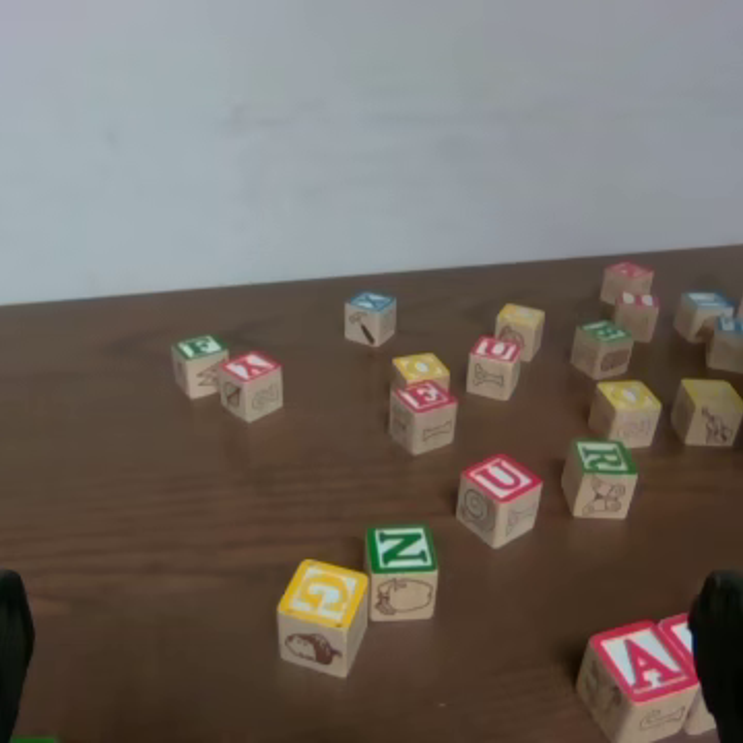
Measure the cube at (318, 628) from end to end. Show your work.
Real size ~ 4.2 cm
Edge pixels: (307, 668), (336, 566)
Apparent size = sqrt((336 - 307)**2 + (668 - 566)**2) = 106 px
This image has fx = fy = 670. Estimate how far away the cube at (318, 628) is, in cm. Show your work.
Depth = focal length * real size / apparent size = 670 * 4.2 / 106 = 26.5 cm
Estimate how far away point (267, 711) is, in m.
0.26
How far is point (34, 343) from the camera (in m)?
0.52
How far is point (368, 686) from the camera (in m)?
0.27
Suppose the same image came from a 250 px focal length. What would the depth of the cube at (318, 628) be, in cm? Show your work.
Depth = focal length * real size / apparent size = 250 * 4.2 / 106 = 9.9 cm
